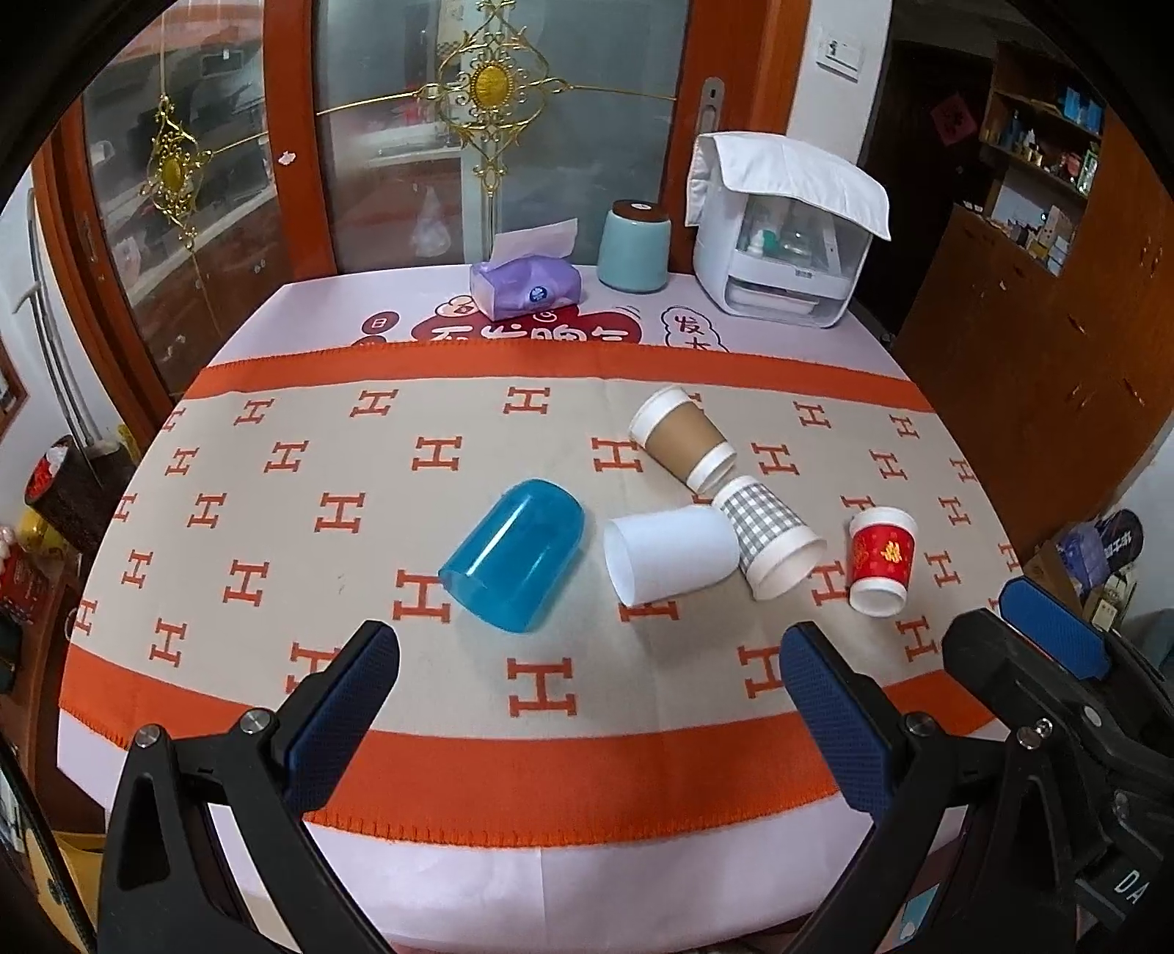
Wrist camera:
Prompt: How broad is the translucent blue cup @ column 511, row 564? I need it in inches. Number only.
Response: 2.8

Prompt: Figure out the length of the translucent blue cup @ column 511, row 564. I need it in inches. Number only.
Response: 4.4

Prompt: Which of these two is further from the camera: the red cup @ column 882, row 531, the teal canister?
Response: teal canister

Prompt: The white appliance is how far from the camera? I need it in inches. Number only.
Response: 20.5

